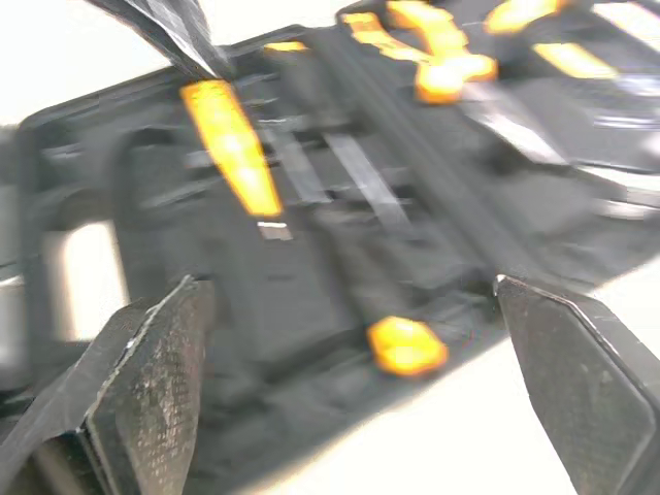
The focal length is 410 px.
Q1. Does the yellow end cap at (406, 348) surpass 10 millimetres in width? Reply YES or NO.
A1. YES.

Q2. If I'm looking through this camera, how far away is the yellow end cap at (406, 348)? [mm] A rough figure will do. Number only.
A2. 156

